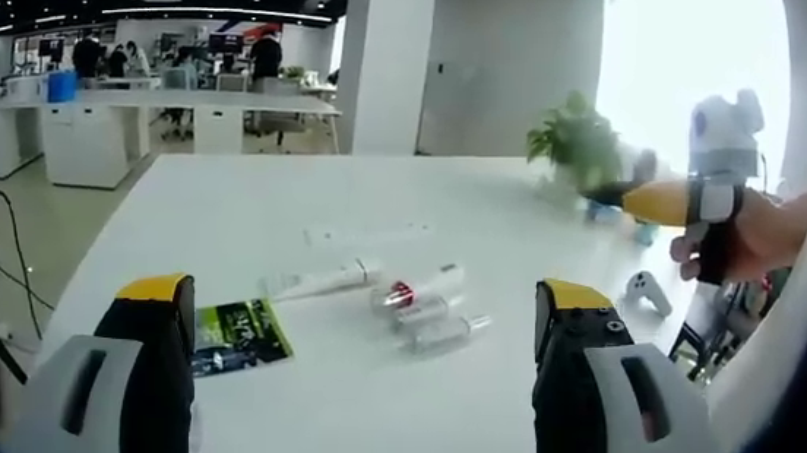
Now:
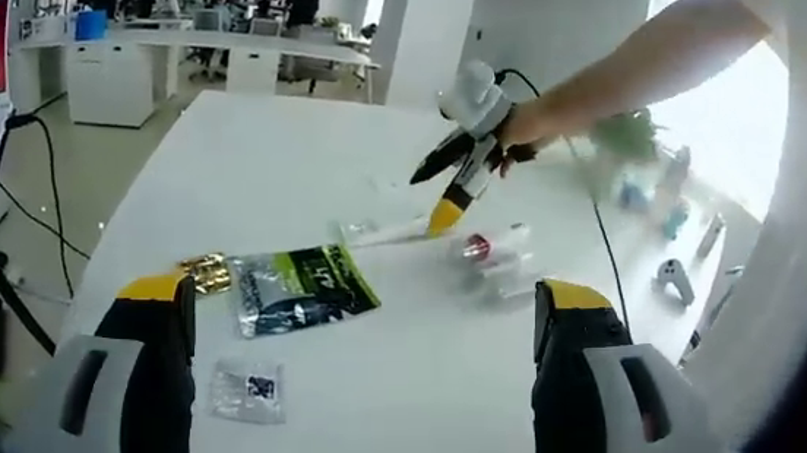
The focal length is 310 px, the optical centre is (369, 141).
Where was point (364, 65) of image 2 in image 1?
[327, 113]
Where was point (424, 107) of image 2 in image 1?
[388, 151]
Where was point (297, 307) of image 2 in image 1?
[216, 355]
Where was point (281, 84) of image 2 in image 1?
[249, 138]
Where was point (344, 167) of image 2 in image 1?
[281, 223]
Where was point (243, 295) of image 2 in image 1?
hidden
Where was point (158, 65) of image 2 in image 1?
[129, 126]
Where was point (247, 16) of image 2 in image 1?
[214, 72]
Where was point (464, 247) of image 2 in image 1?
[385, 295]
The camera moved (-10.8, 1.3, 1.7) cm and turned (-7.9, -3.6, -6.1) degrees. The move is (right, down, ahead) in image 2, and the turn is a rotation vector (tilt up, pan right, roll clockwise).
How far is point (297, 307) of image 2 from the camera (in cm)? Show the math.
Same point in image 1: (216, 355)
Lens distortion: too large to triangulate
Estimated depth: about 29.9 cm
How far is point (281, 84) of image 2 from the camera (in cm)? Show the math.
Same point in image 1: (249, 138)
Lens distortion: small
Corrected for the turn = (249, 138) rotated by (7.9, 3.6, 6.1) degrees = (273, 84)
Shift in x = 273 - 281 = -8 px, too small to triangulate
Estimated depth: about 355.5 cm
